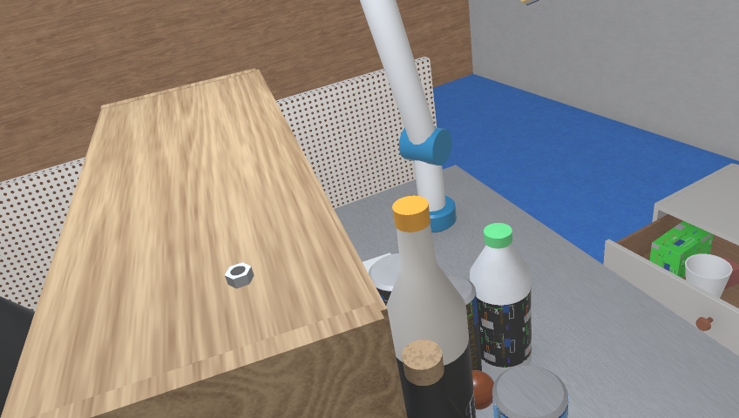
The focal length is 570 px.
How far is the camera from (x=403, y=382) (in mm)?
541

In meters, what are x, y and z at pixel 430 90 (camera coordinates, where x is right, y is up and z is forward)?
(0.124, 0.243, 1.156)

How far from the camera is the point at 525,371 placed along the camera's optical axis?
0.53 m

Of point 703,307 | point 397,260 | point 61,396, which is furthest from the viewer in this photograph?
point 703,307

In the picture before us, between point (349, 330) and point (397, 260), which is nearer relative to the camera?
point (349, 330)

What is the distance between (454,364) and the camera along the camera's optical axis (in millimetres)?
517

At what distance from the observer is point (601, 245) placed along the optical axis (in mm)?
2212

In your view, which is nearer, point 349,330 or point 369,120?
point 349,330

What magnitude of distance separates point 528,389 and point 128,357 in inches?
14.28

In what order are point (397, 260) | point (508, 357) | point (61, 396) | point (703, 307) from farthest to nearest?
point (703, 307) → point (397, 260) → point (508, 357) → point (61, 396)

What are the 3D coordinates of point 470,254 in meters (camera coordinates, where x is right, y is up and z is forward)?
(0.159, -0.072, 0.891)

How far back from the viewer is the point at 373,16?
29.05 inches

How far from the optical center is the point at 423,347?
16.71 inches

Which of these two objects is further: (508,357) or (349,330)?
(508,357)

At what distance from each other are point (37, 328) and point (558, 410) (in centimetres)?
40.3

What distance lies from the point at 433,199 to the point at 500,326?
33.8cm

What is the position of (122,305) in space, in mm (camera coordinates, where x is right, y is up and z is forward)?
(-135, -53, 310)

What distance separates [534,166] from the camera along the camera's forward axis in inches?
110.85

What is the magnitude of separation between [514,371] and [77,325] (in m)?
0.38

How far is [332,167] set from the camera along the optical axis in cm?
114.0

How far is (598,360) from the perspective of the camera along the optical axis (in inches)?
26.63

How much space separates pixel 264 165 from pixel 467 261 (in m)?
0.51

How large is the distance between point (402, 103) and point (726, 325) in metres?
0.79
